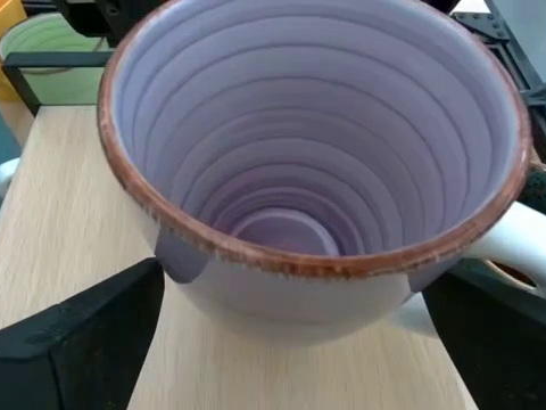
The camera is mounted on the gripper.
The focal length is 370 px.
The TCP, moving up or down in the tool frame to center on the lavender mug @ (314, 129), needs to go 3.7 cm up.
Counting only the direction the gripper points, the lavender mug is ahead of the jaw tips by 3.1 cm.
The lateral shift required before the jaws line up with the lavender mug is 0.7 cm right.
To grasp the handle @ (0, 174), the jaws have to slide left.
